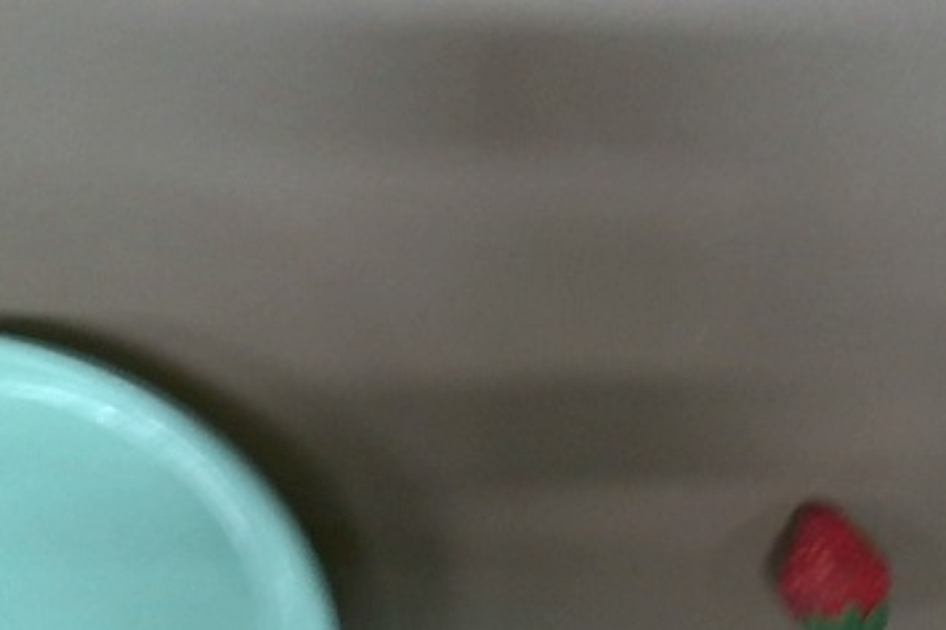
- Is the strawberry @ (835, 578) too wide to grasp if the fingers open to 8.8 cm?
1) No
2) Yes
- 1) No
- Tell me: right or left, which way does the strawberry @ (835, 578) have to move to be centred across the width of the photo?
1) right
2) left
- 2) left
